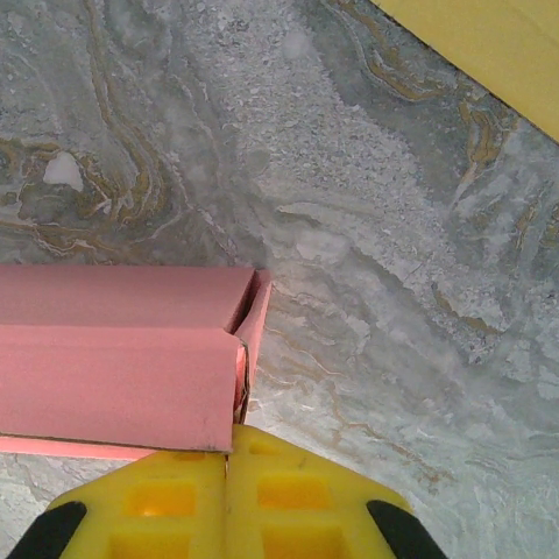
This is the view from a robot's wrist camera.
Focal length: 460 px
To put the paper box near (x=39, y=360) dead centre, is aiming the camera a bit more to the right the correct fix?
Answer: No.
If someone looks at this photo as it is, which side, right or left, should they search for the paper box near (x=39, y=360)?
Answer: Left.
